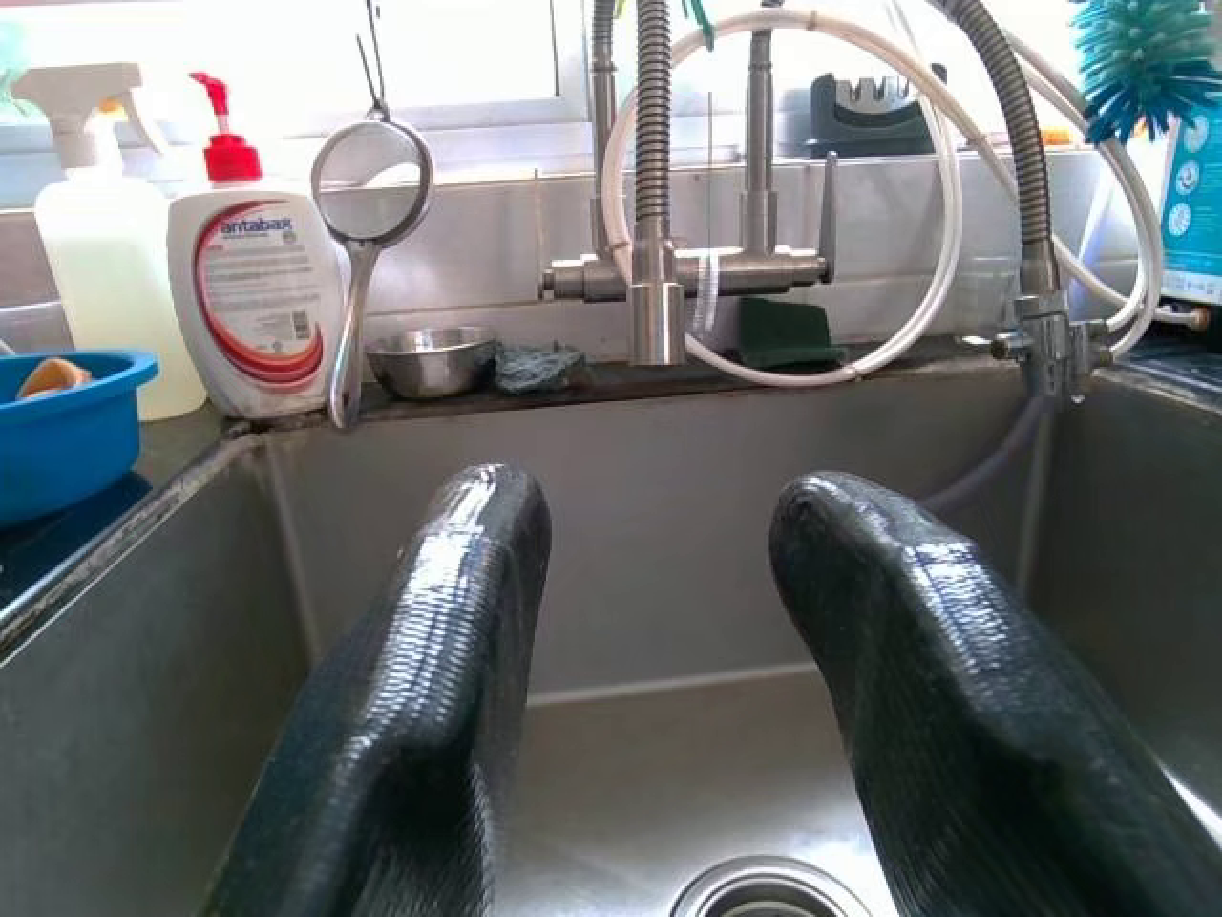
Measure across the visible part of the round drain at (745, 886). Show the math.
Actual size ~ 8.2 cm
Edges: (688, 886), (844, 886)
Size in pixels = 844 - 688 = 156 px
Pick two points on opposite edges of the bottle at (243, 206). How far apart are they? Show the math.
Actual size ~ 18.4 cm
Edges: (223, 85), (278, 414)
Size in pixels = sqrt((278 - 223)**2 + (414 - 85)**2) = 334 px
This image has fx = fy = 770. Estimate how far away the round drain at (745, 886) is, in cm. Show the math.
Distance = focal length * actual size / size in pixels = 770 * 8.2 / 156 = 40.5 cm
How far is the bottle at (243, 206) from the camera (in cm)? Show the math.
Distance = focal length * actual size / size in pixels = 770 * 18.4 / 334 = 42.4 cm
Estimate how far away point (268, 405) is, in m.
0.453
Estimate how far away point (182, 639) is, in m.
0.345
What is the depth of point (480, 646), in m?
0.063
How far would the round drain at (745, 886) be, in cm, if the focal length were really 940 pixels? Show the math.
Distance = focal length * actual size / size in pixels = 940 * 8.2 / 156 = 49.4 cm
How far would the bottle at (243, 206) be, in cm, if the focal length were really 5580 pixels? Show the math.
Distance = focal length * actual size / size in pixels = 5580 * 18.4 / 334 = 307.4 cm
